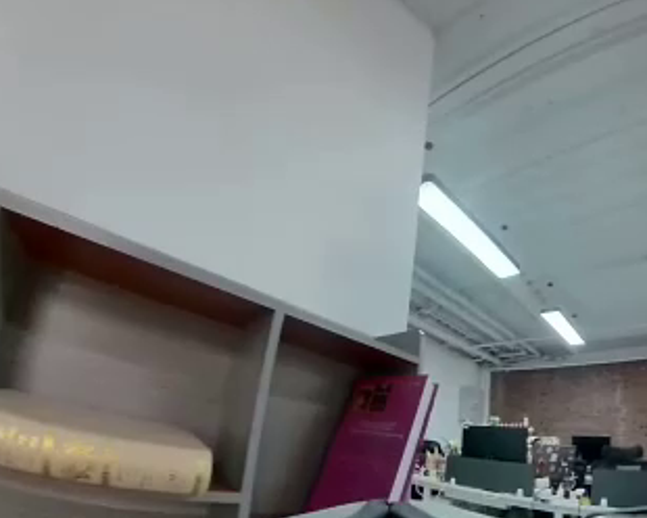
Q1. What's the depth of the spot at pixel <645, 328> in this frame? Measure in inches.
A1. 110.8 inches

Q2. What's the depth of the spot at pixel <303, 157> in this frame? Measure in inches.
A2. 25.7 inches

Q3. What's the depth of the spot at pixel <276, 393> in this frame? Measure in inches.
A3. 18.2 inches

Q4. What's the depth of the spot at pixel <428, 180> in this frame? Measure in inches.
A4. 66.8 inches

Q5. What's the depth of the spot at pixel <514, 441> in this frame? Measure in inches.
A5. 72.9 inches

